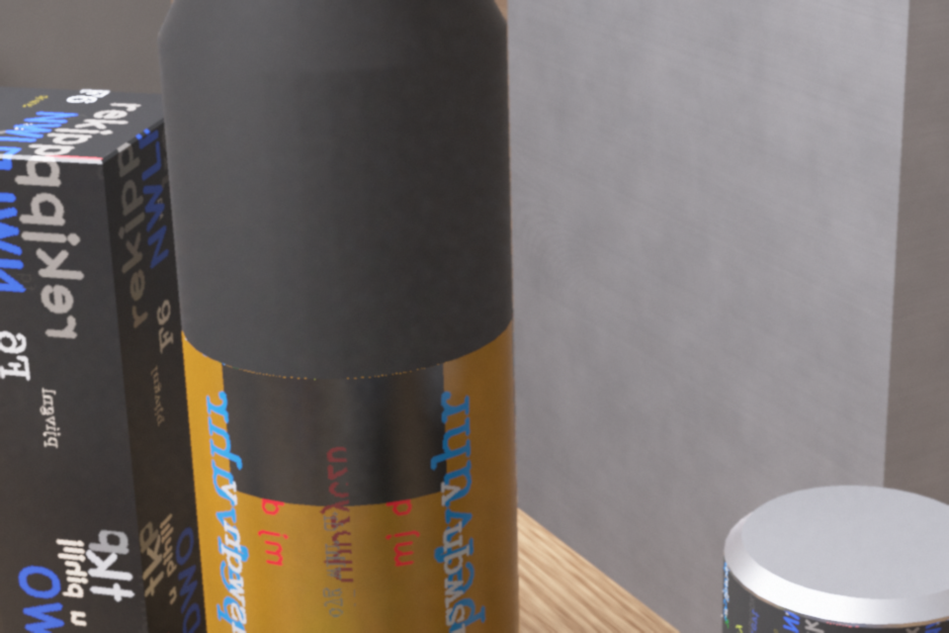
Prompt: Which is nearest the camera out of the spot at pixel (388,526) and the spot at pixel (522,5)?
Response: the spot at pixel (388,526)

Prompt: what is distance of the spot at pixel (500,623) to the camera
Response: ~54.0 centimeters

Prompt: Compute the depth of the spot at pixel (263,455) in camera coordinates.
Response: ~50.2 centimeters

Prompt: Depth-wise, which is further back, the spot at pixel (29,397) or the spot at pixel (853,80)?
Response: the spot at pixel (853,80)

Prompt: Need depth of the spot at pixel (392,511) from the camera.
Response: ~50.4 centimeters

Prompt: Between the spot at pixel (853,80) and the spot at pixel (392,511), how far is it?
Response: ~78.8 centimeters

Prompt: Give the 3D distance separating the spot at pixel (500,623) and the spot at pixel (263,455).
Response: ~8.6 centimeters

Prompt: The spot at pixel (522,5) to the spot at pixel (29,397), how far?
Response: ~105.6 centimeters

